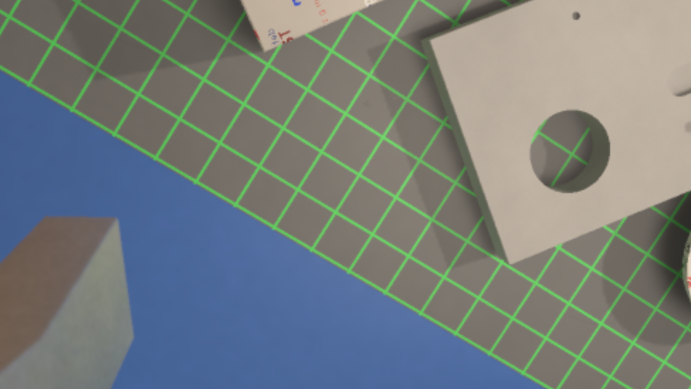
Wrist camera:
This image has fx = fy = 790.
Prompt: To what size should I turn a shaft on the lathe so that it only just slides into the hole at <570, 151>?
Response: 5 centimetres

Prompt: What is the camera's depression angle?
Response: 78°

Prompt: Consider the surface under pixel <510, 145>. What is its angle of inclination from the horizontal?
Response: 0°

